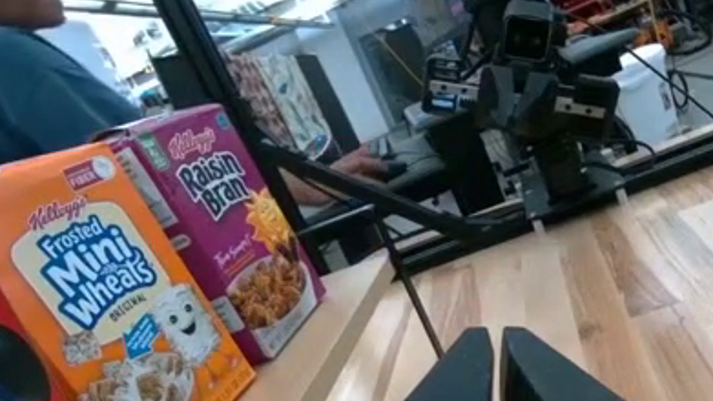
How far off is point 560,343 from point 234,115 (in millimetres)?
516

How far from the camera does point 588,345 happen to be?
1.346 feet

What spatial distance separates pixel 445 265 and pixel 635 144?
29.4 cm

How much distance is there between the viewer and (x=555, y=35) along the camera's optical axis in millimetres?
558

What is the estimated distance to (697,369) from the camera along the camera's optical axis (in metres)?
0.332

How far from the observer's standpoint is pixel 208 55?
0.780 meters

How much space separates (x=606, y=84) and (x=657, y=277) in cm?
19.9

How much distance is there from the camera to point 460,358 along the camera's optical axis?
85 mm

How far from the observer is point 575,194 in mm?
691

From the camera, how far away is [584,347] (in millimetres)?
410

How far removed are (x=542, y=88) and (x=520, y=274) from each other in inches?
7.30

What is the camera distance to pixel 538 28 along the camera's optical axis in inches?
21.75

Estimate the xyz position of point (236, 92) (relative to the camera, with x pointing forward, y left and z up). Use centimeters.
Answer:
(78.7, 14.8, 13.5)

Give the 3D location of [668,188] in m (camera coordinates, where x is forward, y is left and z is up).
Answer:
(0.623, -0.347, 0.015)

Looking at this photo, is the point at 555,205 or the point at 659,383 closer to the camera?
the point at 659,383

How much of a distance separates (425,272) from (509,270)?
0.135 m

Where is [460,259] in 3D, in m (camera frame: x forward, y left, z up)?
(0.712, -0.128, -0.073)

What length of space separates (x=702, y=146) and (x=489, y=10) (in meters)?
0.306

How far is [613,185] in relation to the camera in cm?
65.9
